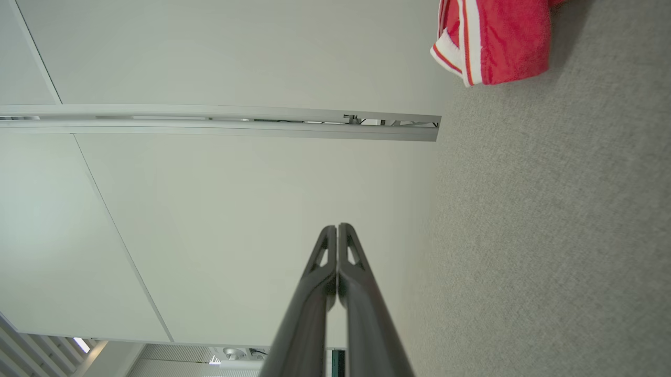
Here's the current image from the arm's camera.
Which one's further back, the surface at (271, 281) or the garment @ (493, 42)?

The surface at (271, 281).

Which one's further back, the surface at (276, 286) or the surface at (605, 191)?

The surface at (276, 286).

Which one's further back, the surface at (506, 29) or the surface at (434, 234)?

The surface at (434, 234).

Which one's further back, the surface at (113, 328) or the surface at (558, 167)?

The surface at (113, 328).

